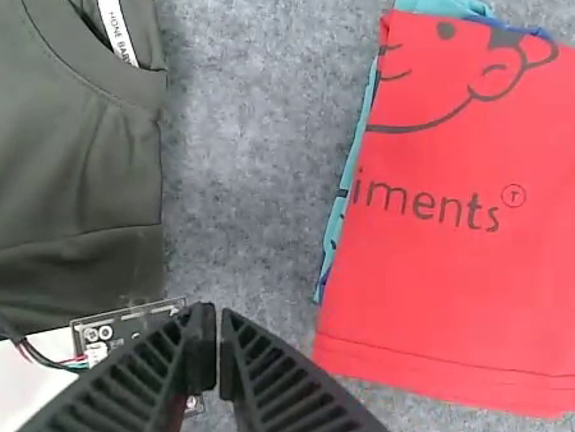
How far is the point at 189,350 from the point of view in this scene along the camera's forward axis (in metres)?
0.121

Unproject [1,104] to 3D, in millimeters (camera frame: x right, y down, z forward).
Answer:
(-141, -55, 280)

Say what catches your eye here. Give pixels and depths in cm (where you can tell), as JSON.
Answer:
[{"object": "red shirt", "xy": [487, 240], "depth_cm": 27.8}, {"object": "small circuit board", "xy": [136, 331]}, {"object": "teal shirt", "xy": [332, 238]}]

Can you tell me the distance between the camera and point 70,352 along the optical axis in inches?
6.61

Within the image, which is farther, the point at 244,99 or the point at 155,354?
the point at 244,99

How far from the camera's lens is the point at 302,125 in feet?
1.023

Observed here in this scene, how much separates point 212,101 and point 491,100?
137 mm

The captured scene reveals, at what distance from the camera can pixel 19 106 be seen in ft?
0.923

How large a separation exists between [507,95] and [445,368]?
12.9cm

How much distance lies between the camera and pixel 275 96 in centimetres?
31.0

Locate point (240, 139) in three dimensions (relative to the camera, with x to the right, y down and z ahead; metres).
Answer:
(-0.025, -0.040, 0.304)

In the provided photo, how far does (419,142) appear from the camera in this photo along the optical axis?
0.891 feet

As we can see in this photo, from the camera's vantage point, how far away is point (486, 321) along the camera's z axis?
272mm

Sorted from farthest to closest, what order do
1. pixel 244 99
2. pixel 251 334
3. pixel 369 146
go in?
pixel 244 99, pixel 369 146, pixel 251 334

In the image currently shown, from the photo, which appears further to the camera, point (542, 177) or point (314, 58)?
point (314, 58)

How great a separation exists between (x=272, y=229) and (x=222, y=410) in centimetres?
9.7

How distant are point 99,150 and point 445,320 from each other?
0.616 feet

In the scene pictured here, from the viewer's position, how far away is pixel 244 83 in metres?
0.307
